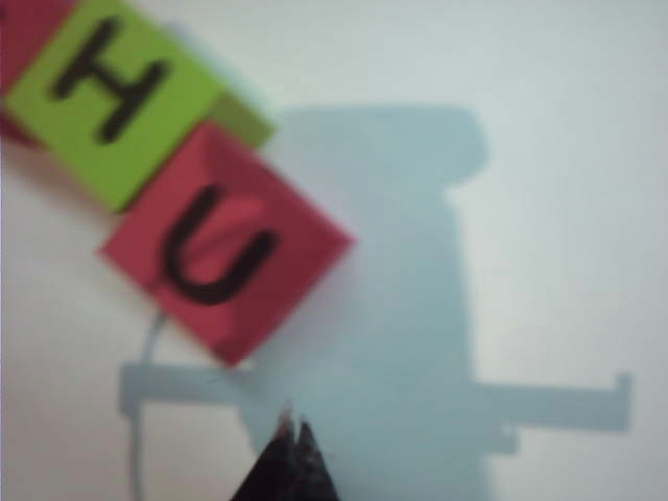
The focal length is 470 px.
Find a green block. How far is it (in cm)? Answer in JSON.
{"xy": [112, 94], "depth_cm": 13.4}
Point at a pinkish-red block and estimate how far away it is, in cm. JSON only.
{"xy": [219, 239], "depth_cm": 12.9}
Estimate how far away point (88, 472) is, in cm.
18.7
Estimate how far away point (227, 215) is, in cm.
12.9
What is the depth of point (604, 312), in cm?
16.2
